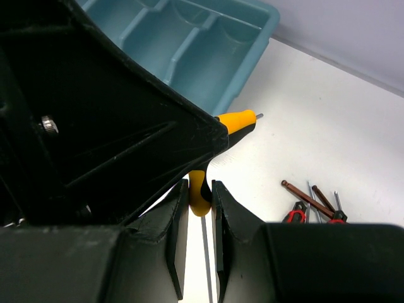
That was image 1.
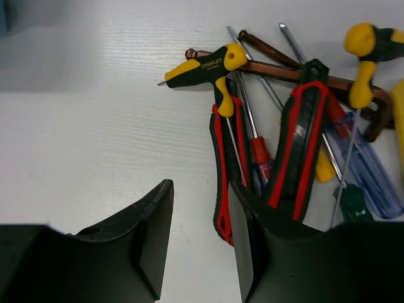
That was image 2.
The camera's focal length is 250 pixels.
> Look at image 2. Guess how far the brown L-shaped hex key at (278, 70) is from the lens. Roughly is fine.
0.20 m
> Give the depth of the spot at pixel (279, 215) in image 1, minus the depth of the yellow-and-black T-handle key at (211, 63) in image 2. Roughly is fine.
0.23 m
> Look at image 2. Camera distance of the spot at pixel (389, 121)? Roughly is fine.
0.20 m
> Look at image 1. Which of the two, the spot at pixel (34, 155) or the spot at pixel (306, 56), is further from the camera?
the spot at pixel (306, 56)
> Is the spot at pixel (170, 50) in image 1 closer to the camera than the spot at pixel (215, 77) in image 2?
no
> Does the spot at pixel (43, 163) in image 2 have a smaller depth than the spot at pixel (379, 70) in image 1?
yes
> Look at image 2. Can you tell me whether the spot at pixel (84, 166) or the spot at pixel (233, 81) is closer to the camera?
the spot at pixel (233, 81)
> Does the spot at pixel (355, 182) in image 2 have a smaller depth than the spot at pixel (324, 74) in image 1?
yes
